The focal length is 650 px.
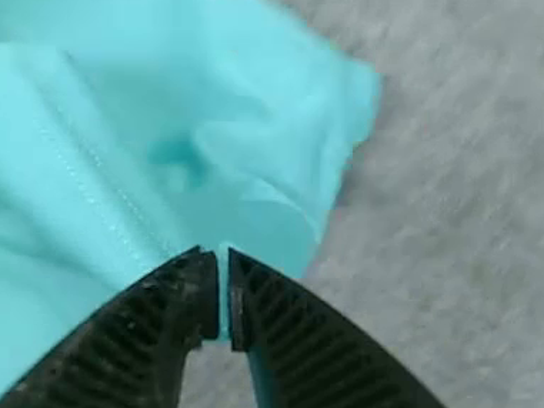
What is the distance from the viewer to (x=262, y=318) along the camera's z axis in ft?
0.368

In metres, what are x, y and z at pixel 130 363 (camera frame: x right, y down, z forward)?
(-0.021, 0.024, 0.100)

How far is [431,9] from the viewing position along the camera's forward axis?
0.308 meters

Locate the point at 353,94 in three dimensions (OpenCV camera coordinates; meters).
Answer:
(0.035, -0.047, 0.274)

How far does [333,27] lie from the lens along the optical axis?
29.4cm

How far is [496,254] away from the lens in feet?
1.098

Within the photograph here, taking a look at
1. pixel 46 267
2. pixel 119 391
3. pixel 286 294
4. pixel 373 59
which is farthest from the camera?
pixel 373 59

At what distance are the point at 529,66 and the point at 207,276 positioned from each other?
10.30 inches

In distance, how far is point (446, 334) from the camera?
1.086 feet

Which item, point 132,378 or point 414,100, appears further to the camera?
point 414,100

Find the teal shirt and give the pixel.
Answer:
(42, 130)

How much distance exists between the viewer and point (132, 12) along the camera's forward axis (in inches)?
9.86

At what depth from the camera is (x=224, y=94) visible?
0.261m

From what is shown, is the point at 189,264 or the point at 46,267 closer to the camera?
the point at 189,264

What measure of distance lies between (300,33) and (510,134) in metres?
0.131

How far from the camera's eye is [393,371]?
9.7 centimetres

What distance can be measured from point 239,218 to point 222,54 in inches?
2.62
